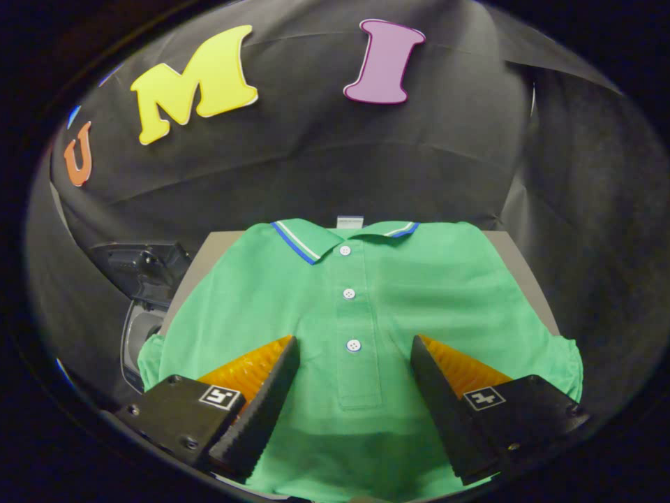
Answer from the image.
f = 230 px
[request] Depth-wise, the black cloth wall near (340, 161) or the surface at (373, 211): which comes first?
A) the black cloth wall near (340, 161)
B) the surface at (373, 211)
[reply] A
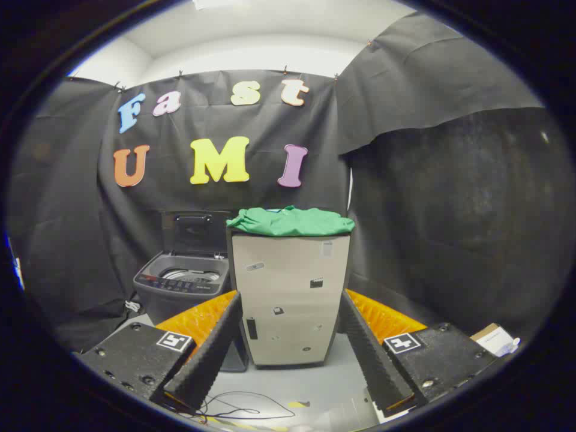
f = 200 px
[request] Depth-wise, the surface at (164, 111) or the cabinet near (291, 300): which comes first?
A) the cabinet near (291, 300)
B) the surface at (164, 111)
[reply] A
